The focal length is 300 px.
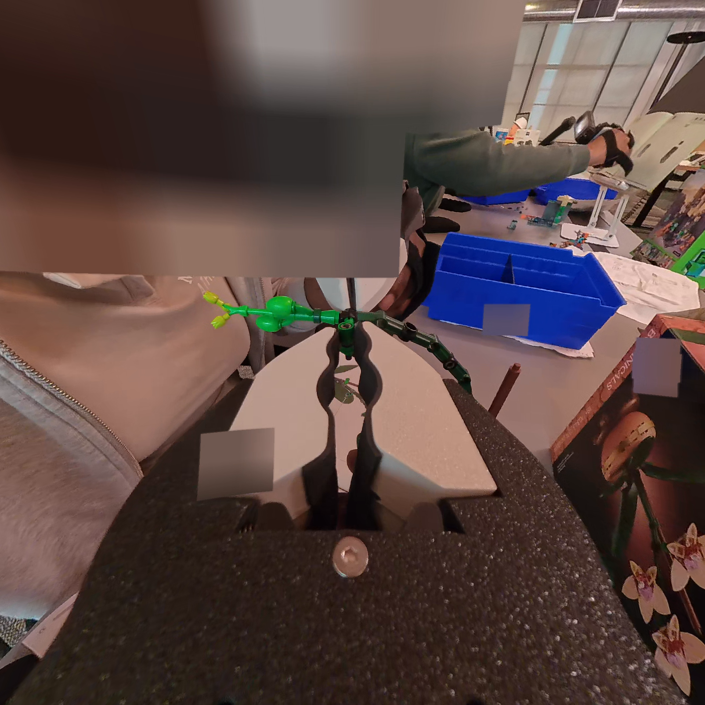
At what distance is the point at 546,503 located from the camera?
6.1cm

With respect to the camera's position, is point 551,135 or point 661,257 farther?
point 551,135

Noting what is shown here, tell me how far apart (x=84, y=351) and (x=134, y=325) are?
1.45 inches

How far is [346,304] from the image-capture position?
6.24 inches

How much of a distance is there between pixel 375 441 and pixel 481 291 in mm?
486

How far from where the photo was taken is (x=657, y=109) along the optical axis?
0.892m

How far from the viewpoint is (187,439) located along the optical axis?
0.074 metres

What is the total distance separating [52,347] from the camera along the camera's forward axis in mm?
198

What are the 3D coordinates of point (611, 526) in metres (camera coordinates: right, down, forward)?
(0.192, 0.129, 0.219)

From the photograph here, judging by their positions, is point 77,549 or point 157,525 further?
point 77,549

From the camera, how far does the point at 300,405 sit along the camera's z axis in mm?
84

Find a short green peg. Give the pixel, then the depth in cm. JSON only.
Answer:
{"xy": [346, 333], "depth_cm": 13.5}

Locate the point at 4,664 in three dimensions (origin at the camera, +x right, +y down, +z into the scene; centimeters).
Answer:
(-23.4, 20.9, 19.8)

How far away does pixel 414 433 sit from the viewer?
76mm

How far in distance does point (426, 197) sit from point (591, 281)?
52.3 cm

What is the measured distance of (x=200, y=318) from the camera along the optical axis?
11.67 inches

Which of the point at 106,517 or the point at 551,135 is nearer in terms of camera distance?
the point at 106,517

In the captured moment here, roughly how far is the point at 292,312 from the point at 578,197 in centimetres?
177.2
